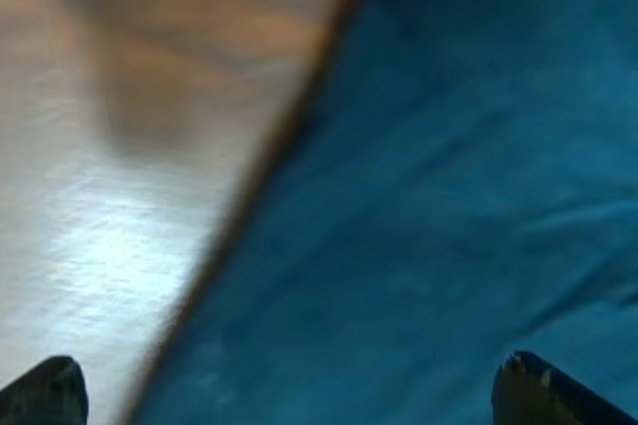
Lining my fingers up with the navy cloth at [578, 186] takes a sideways move of 8.2 centimeters right.
To be level with the navy cloth, the gripper must still advance 8.4 centimeters.
